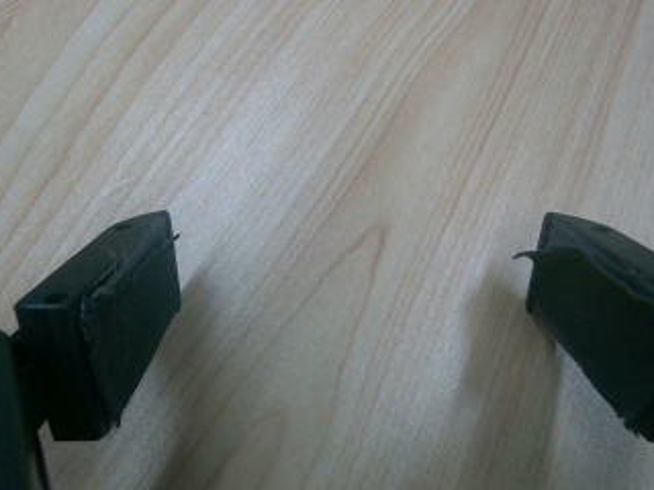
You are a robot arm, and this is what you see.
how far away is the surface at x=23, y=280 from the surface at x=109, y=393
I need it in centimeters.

5.6

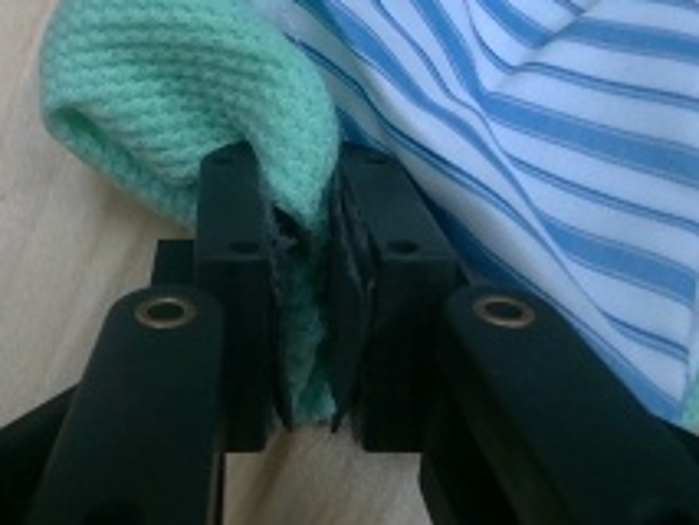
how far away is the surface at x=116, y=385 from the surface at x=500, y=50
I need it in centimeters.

8.7

